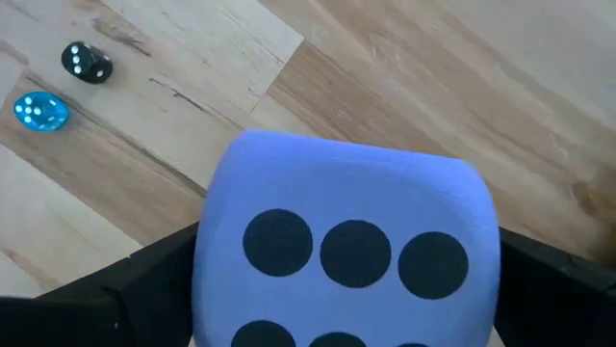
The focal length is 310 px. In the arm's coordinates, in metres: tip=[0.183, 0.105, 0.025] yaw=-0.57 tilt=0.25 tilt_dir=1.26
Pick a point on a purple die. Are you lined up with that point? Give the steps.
Purple die: at (347, 252)
Going straight down, the gripper lands at: (344, 224)
Offset right in the image: about 0.000 m
Offset up in the image: about 0.006 m, after correcting for the viewing angle (in raw pixels, the point is below the landing spot)
Image right, in the arm's axes = (cos(yaw), sin(yaw)) = (cos(-0.57), sin(-0.57)) = (0.842, -0.540)
Image up, in the arm's axes = (-sin(yaw), cos(yaw)) = (0.540, 0.842)
Move = offset right * image right + offset up * image up = 0.000 * (0.842, -0.540) + 0.006 * (0.540, 0.842) = (0.003, 0.005) m
Goal = tip + move = (0.183, 0.105) + (0.003, 0.005) = (0.186, 0.110) m
Distance to move = sqrt(0.003^2 + 0.005^2) = 0.006 m
Lined up (within 0.02 m)? 0.006 < 0.02, so yes
